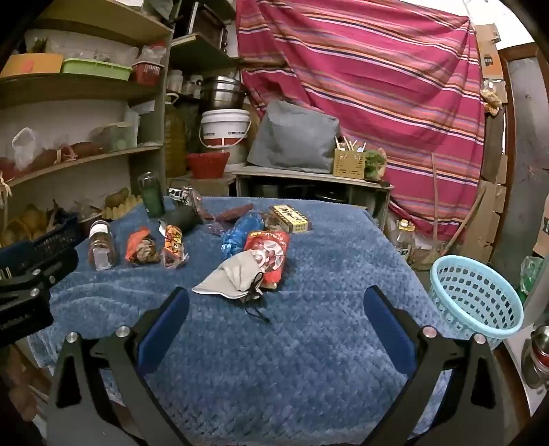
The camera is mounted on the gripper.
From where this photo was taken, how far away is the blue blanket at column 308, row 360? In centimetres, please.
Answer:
17.5
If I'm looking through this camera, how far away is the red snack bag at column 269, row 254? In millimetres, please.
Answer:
313
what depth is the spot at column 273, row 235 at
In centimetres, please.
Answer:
32.0
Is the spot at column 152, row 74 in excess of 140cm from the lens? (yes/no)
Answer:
no
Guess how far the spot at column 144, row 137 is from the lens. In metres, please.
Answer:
0.848
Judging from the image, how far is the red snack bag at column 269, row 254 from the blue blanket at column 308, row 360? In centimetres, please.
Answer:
17.0
